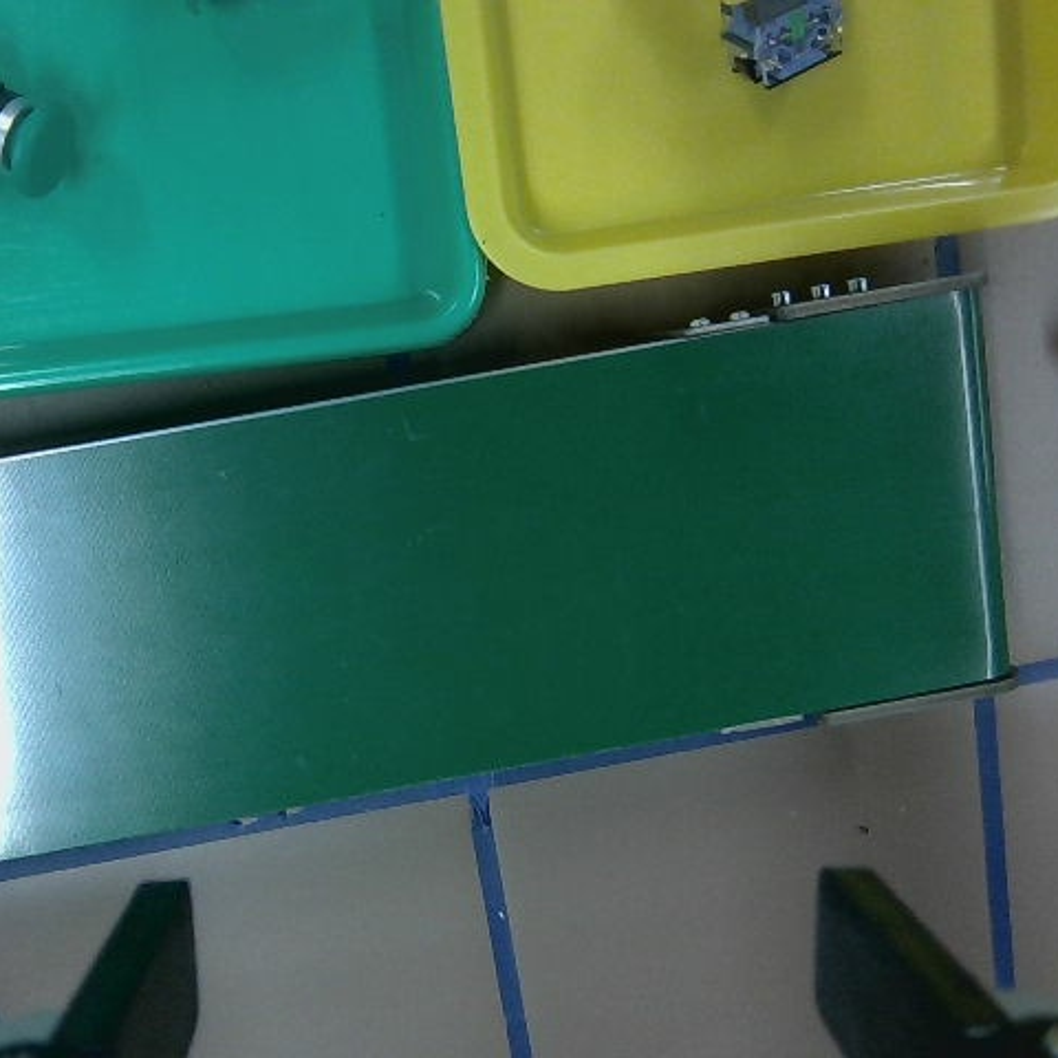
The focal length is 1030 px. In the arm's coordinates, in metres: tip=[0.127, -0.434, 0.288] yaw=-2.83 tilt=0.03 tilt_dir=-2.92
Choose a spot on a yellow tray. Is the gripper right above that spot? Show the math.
Yellow tray: at (622, 159)
Going straight down, the gripper lands at: (436, 614)
Gap right in the image ~ 0.083 m
Gap up in the image ~ 0.177 m
Image right, in the arm's axes = (cos(yaw), sin(yaw)) = (cos(-2.83), sin(-2.83)) = (-0.952, -0.307)
Image up, in the arm's axes = (-sin(yaw), cos(yaw)) = (0.307, -0.952)
Move = gap right * image right + gap up * image up = 0.083 * (-0.952, -0.307) + 0.177 * (0.307, -0.952) = (-0.025, -0.194) m
Goal = tip + move = (0.127, -0.434) + (-0.025, -0.194) = (0.102, -0.628) m
Distance to move = sqrt((-0.025)**2 + (-0.194)**2) = 0.196 m
Lined up (within 0.02 m)? 0.196 >= 0.02, so no
